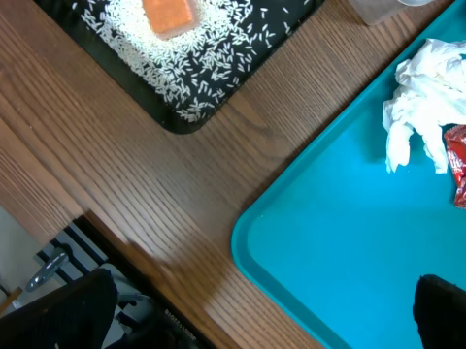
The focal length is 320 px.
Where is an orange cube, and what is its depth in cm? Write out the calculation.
Pixel: (171, 15)
Endpoints: (148, 18), (195, 18)
Size in pixels = 195 - 148 = 47 px
Physical size ≈ 4.0 cm
Distance from the camera = focal length · physical size / size in pixels = 320 · 4.0 / 47 = 27.2 cm
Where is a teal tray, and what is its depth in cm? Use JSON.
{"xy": [352, 228], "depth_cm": 31.9}
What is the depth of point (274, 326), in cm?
34.6
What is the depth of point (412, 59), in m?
0.265
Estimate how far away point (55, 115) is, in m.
0.306
